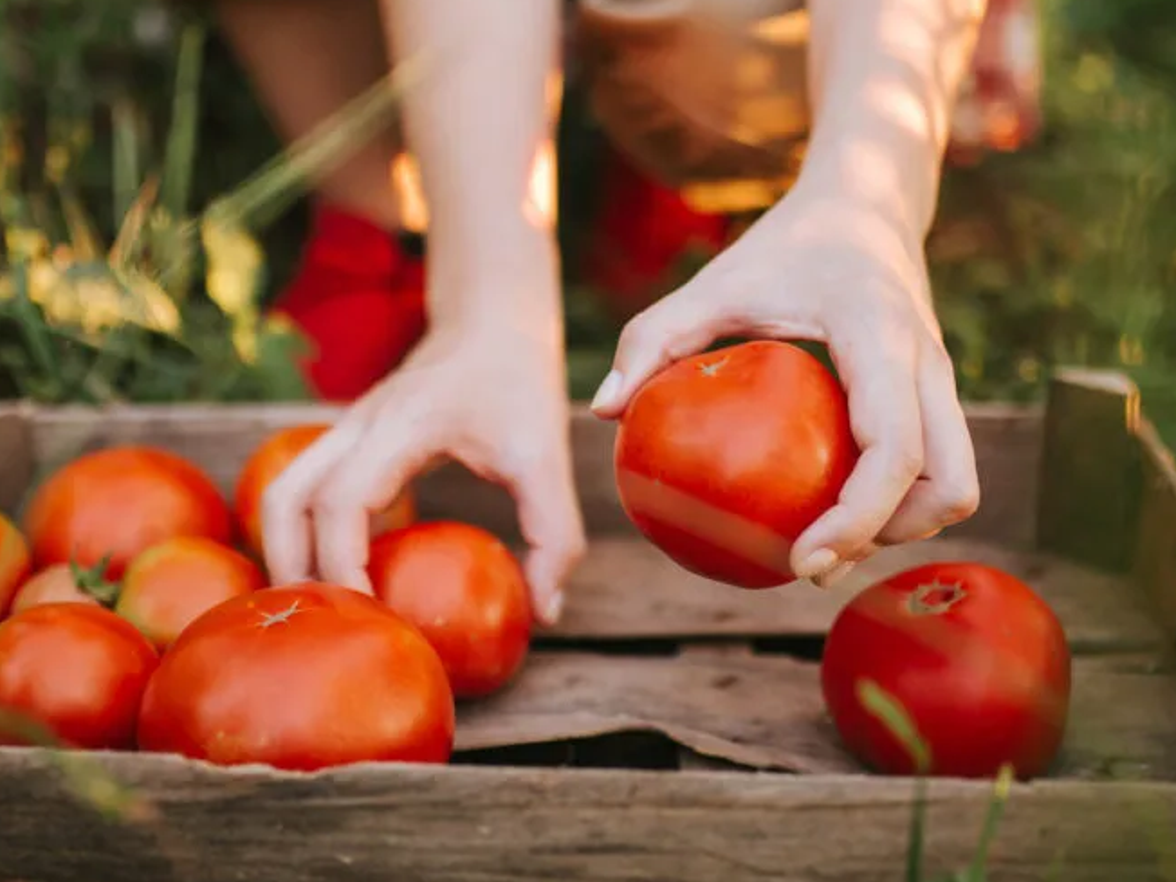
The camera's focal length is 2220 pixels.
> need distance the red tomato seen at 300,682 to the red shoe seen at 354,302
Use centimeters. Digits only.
41.6
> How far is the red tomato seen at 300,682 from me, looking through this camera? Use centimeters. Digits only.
66.2
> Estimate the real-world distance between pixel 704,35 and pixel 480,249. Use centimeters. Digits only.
17.7
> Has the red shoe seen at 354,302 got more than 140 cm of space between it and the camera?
No.
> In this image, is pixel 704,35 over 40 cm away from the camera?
Yes.
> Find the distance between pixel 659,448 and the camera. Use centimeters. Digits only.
66.5
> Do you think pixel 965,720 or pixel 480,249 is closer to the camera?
pixel 965,720
